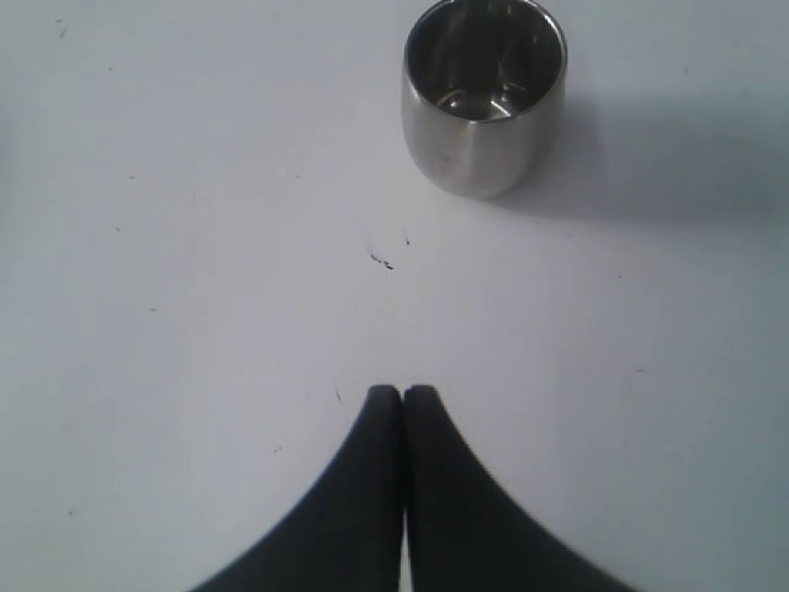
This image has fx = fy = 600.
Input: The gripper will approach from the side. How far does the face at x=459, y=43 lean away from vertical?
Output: Roughly 4 degrees.
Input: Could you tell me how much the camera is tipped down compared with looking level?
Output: Roughly 69 degrees.
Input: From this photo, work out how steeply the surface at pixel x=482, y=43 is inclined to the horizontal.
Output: Roughly 85 degrees.
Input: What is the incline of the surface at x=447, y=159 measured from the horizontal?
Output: Roughly 89 degrees.
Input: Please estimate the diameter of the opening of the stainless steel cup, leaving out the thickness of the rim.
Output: Roughly 64 mm.
